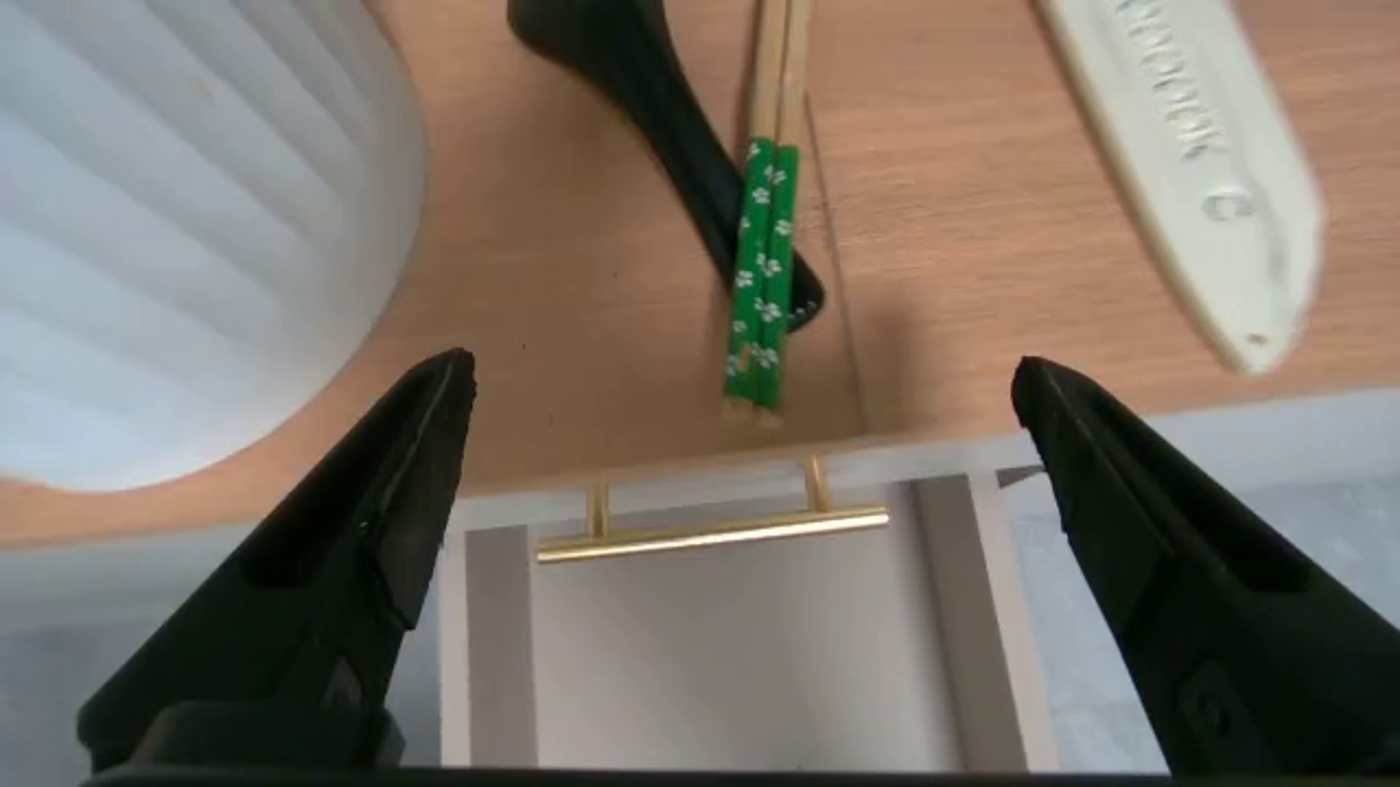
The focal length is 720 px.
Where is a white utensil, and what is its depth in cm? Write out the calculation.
Location: (1193, 154)
Edges: (1125, 200), (1284, 121)
Apparent span = √((1284 - 1125)² + (200 - 121)²) = 178 px
True span ≈ 5.1 cm
Depth = focal length · true span / apparent span = 720 · 5.1 / 178 = 20.6 cm
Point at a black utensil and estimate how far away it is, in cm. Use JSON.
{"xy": [657, 110], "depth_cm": 20.4}
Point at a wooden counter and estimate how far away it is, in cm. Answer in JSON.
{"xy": [941, 263], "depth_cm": 21.1}
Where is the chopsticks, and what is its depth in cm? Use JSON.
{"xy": [766, 241], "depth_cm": 19.5}
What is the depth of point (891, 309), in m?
0.208
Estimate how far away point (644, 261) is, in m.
0.216
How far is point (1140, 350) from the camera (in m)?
0.200
